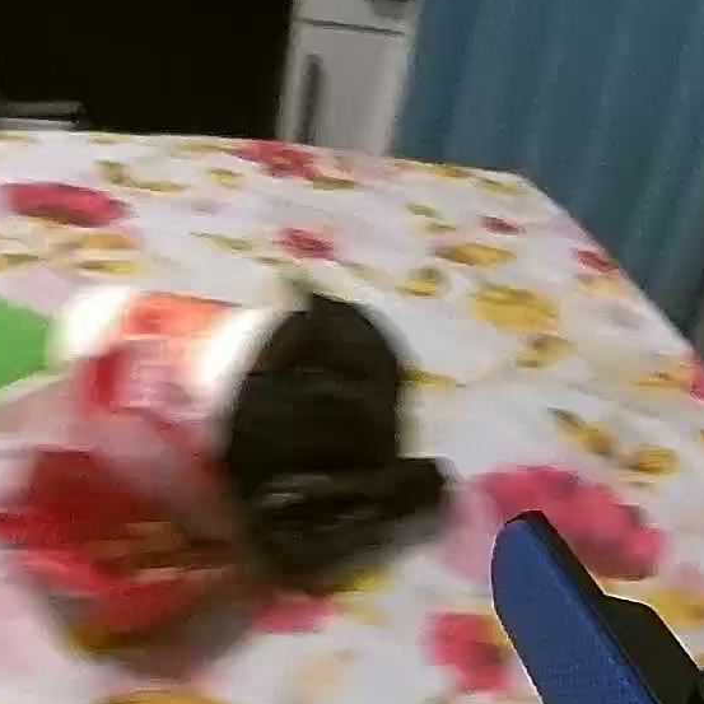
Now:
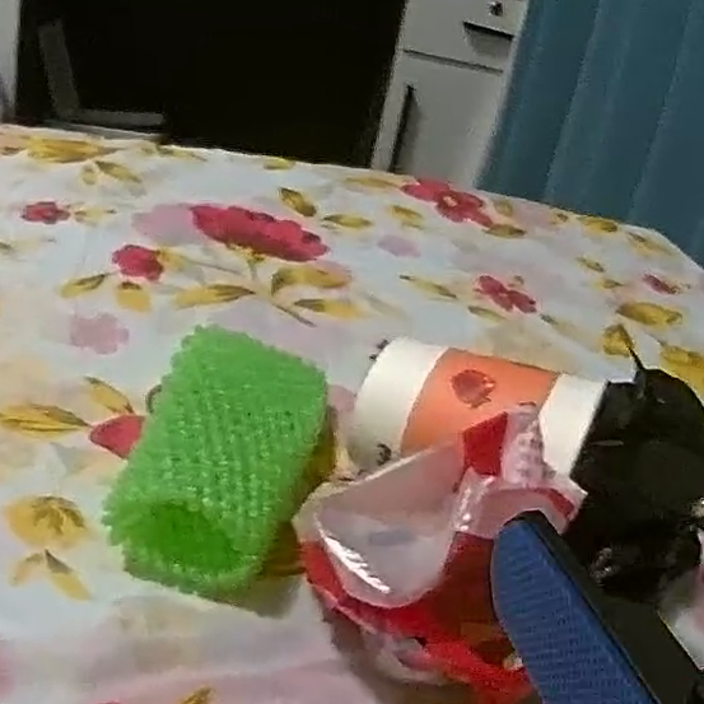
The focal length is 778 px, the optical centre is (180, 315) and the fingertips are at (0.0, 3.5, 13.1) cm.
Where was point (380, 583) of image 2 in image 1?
out of view
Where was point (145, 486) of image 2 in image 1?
out of view
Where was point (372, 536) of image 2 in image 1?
out of view
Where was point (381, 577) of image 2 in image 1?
out of view
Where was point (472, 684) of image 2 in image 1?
[97, 596]
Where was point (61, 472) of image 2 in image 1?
out of view
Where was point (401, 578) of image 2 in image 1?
out of view
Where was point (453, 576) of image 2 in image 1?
[38, 486]
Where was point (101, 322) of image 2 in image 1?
out of view
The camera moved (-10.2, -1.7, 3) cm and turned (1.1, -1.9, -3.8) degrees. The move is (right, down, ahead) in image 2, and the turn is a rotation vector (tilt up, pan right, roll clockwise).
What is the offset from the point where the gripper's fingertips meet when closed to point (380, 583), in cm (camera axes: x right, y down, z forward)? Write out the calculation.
Match in image 1: out of view, so can't triangulate
Depth by eye: about 17.9 cm
Right of the camera: about 4.9 cm
Down from the camera: about 6.6 cm
From the fingertips = (right, down, depth) - fingertips = (4.9, 6.6, 17.9) - (0.0, 3.5, 13.1) = (4.9, 3.1, 4.8) cm
Between the fingers? no
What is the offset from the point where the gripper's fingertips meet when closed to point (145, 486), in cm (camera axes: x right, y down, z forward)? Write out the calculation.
Match in image 1: out of view, so can't triangulate
Depth by eye: about 22.9 cm
Right of the camera = (x - centre x) * depth / focal length = (145 - 180) * 22.9 / 778 = -1.0 cm
Down from the camera = (y - centre y) * depth / focal length = (486 - 315) * 22.9 / 778 = 5.0 cm
From the fingertips = (right, down, depth) - fingertips = (-1.0, 5.0, 22.9) - (0.0, 3.5, 13.1) = (-1.0, 1.5, 9.8) cm
Between the fingers? no
